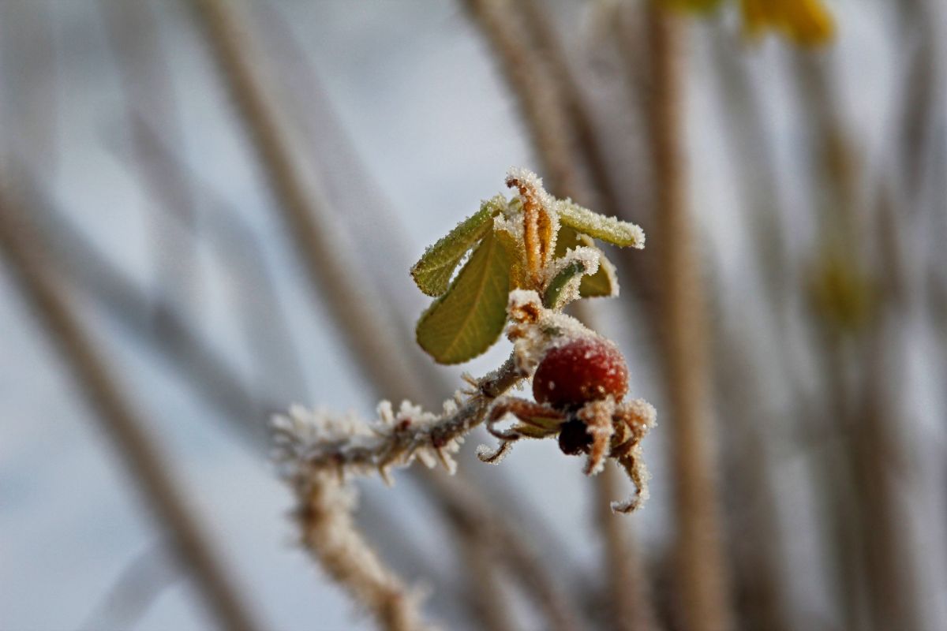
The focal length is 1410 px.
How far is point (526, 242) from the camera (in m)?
0.219
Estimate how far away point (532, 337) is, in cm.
21.1
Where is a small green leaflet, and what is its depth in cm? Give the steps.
Pixel: (469, 308)
Edge pixels: (439, 362), (503, 247)
Apparent size = sqrt((503 - 439)^2 + (362 - 247)^2) = 132 px
Actual size ≈ 2.1 cm
Distance from the camera = focal length * actual size / apparent size = 1410 * 2.1 / 132 = 22.4 cm
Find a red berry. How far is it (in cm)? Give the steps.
Pixel: (581, 374)
Edge pixels: (533, 383), (626, 364)
Apparent size = sqrt((626 - 533)^2 + (383 - 364)^2) = 95 px
Actual size ≈ 1.3 cm
Distance from the camera = focal length * actual size / apparent size = 1410 * 1.3 / 95 = 19.3 cm
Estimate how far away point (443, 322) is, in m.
0.225
